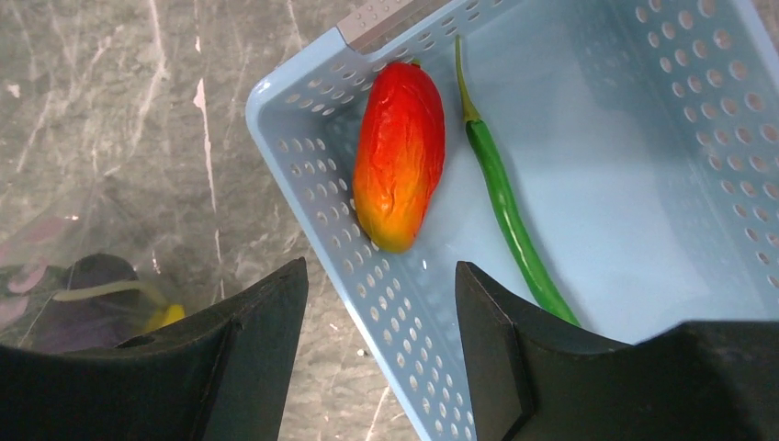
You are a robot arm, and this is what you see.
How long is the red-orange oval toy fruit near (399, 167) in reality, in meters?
Approx. 0.110 meters

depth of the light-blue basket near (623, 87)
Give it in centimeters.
Approx. 23.5 centimeters

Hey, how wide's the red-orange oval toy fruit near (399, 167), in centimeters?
Approx. 5.0 centimeters

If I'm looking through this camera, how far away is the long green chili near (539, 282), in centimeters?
Approx. 25.1 centimeters

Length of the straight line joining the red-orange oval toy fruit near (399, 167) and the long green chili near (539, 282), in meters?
Approx. 0.116 meters

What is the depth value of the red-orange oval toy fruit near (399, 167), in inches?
Approx. 8.7 inches

